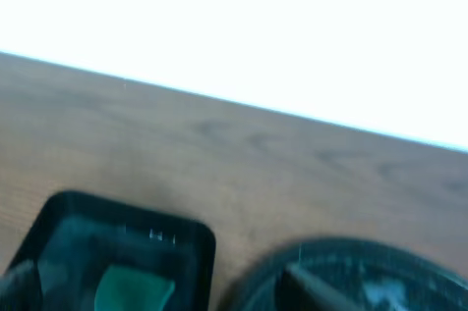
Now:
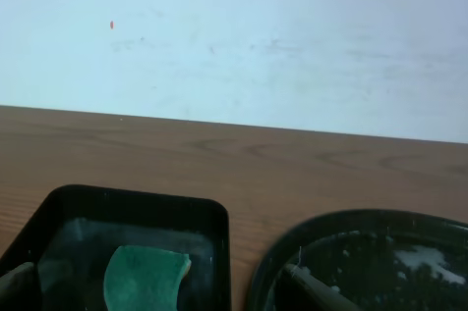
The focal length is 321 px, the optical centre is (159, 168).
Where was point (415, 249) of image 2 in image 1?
[382, 281]
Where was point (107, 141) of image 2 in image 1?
[108, 116]
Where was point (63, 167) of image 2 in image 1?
[62, 147]
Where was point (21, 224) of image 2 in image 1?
[20, 218]
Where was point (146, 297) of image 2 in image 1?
out of view
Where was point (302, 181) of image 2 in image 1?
[296, 188]
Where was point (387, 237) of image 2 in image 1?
[360, 267]
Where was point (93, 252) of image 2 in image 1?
[87, 258]
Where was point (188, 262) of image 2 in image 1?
[171, 289]
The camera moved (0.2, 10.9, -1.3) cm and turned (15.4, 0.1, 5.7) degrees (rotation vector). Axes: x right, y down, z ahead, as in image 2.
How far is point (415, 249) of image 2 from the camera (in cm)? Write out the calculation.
Same point in image 1: (382, 281)
Lens distortion: small
With the camera's turn undone = (382, 281) rotated by (-15.4, -0.1, -5.7) degrees = (428, 363)
Shift in y = 363 - 249 = 114 px
Pixels from centre = 363 - 168 = 195 px
Depth = (focal length * move down - pixels from centre * move ahead) / shift = (321 * 10.9 - 195 * (-1.3)) / 114 = (3498.9 - (-253.5)) / 114 = 3752.4 / 114 = 32.9 cm
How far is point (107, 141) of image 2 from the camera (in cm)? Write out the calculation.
Same point in image 1: (108, 116)
Lens distortion: small
With the camera's turn undone = (108, 116) rotated by (-15.4, -0.1, -5.7) degrees = (107, 208)
Shift in y = 208 - 141 = 67 px
Pixels from centre = 208 - 168 = 40 px
Depth = (focal length * move down - pixels from centre * move ahead) / shift = (321 * 10.9 - 40 * (-1.3)) / 67 = (3498.9 - (-52)) / 67 = 3550.9 / 67 = 53.0 cm
